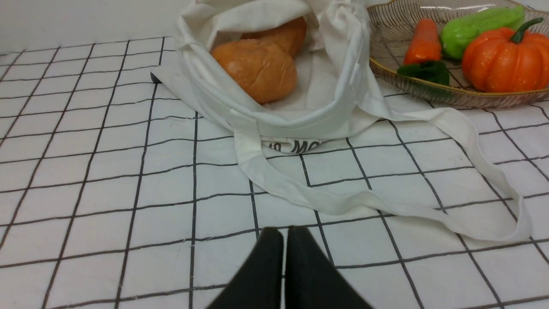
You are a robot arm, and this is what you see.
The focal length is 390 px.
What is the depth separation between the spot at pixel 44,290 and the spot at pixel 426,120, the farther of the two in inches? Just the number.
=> 4.2
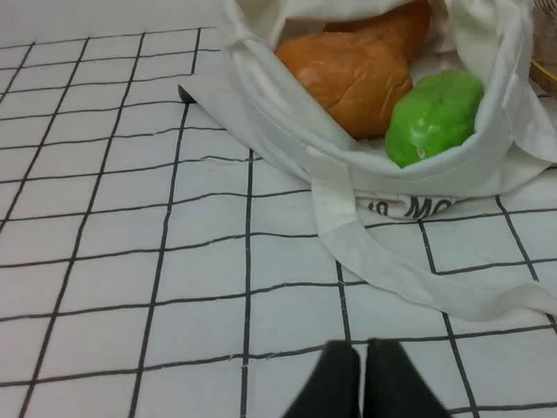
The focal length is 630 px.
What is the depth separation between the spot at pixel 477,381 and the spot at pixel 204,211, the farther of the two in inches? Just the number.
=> 4.3
